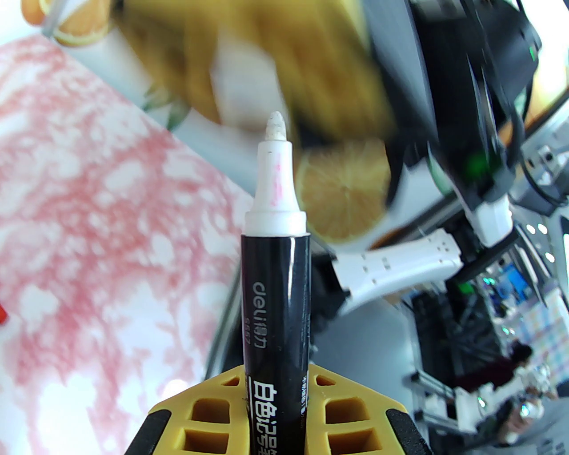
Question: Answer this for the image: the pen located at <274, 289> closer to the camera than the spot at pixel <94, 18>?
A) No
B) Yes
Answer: B

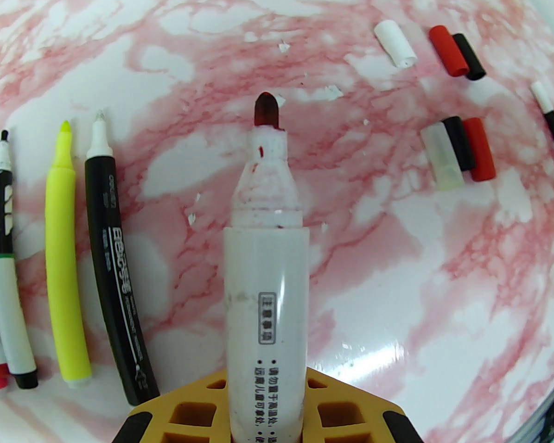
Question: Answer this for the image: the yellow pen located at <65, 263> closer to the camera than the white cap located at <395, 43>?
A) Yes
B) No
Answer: A

